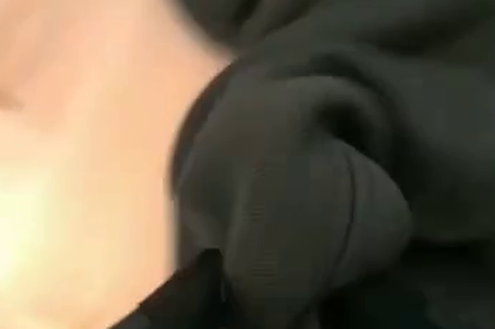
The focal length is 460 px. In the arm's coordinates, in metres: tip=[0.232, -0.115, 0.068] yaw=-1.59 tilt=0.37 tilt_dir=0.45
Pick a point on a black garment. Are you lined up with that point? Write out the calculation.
Black garment: pixel (434, 113)
Where the gripper would land: (265, 268)
Offset right in the image ~ 0.048 m
Offset up in the image ~ 0.041 m
Image right, in the arm's axes = (cos(yaw), sin(yaw)) = (cos(-1.59), sin(-1.59)) = (-0.019, -1.000)
Image up, in the arm's axes = (-sin(yaw), cos(yaw)) = (1.000, -0.019)
Move = offset right * image right + offset up * image up = 0.048 * (-0.019, -1.000) + 0.041 * (1.000, -0.019) = (0.040, -0.049) m
New position = tip + move = (0.232, -0.115) + (0.040, -0.049) = (0.272, -0.164) m
Length of the move = sqrt(0.040**2 + (-0.049)**2) = 0.063 m
Lined up (within 0.02 m)? 0.063 >= 0.02, so no
